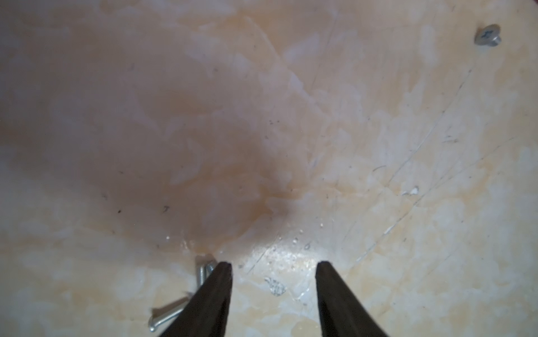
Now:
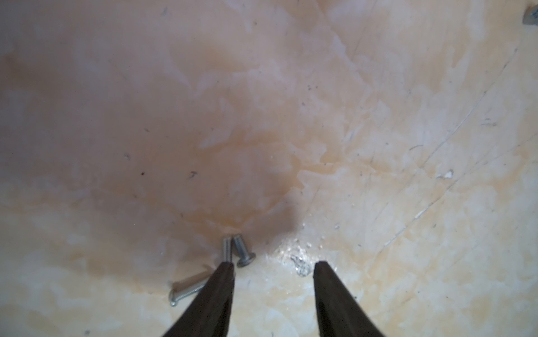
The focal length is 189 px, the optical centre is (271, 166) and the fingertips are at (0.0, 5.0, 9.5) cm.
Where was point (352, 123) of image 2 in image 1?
[315, 151]
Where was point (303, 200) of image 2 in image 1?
[272, 225]
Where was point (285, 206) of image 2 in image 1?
[256, 231]
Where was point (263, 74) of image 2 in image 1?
[226, 114]
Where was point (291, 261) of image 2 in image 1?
[265, 282]
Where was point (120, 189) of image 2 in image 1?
[99, 227]
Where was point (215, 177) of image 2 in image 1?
[187, 210]
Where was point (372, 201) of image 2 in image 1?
[340, 221]
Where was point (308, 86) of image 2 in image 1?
[270, 121]
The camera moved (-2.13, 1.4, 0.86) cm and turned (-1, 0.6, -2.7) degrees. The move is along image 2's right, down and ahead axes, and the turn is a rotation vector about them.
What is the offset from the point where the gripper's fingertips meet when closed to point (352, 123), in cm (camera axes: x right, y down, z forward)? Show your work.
Match in image 1: (315, 151)
Lens distortion: small
Without the rotation = (315, 151) rotated by (1, -0.6, 2.7) degrees = (314, 150)
Shift in x = 314 - 352 = -38 px
Pixels from centre = 314 - 271 = 43 px
Depth = (focal length · move right - pixels from centre · move ahead) / shift = (189 · (-2.13) - 43 · 0.86) / (-38) = (-402.57 - 36.98) / (-38) = -439.55 / (-38) = 11.6 cm
Right of the camera ≈ 5.0 cm
Down from the camera ≈ -2.4 cm
From the fingertips = (right, down, depth) - fingertips = (5.0, -2.4, 11.6) - (0.0, 5.0, 9.5) = (5.0, -7.4, 2.1) cm
Would closing now pinch that exact spot? no
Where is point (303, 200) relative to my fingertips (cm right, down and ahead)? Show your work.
Match in image 1: (272, 225)
Lens distortion: small
Without the rotation = (272, 225) rotated by (1, -0.6, 2.7) degrees = (267, 221)
Shift in x = 267 - 303 = -36 px
Pixels from centre = 267 - 271 = -4 px
Depth = (focal length · move right - pixels from centre · move ahead) / shift = (189 · (-2.13) - (-4) · 0.86) / (-36) = (-402.57 - (-3.44)) / (-36) = -399.13 / (-36) = 11.1 cm
Right of the camera = (x - centre x) · depth / focal length = (303 - 271) · 11.1 / 189 = 1.9 cm
Down from the camera = (y - centre y) · depth / focal length = (200 - 166) · 11.1 / 189 = 2.0 cm
From the fingertips = (right, down, depth) - fingertips = (1.9, 2.0, 11.1) - (0.0, 5.0, 9.5) = (1.9, -3.0, 1.6) cm
Would closing now pinch that exact spot? no
